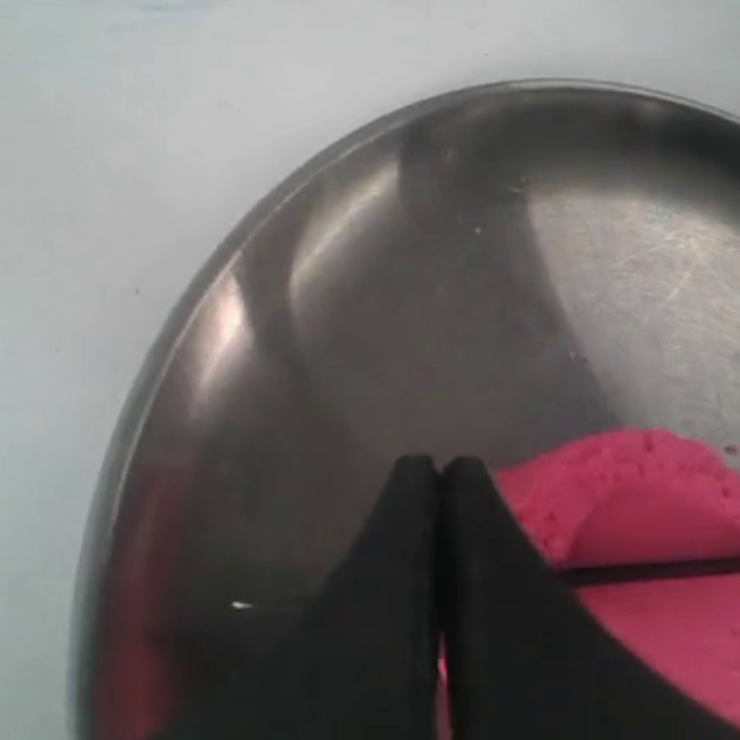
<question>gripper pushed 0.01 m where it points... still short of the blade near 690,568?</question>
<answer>yes</answer>
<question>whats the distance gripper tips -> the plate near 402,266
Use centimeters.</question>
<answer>8.2 cm</answer>
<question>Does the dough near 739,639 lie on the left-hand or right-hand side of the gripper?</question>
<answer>right</answer>
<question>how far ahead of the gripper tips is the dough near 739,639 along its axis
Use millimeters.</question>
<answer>15 mm</answer>
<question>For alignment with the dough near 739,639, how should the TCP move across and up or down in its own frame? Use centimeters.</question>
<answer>right by 5.2 cm / down by 3.5 cm</answer>
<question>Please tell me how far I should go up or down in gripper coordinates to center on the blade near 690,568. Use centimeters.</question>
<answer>down by 2.5 cm</answer>
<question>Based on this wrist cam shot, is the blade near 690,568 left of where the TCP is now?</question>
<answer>no</answer>
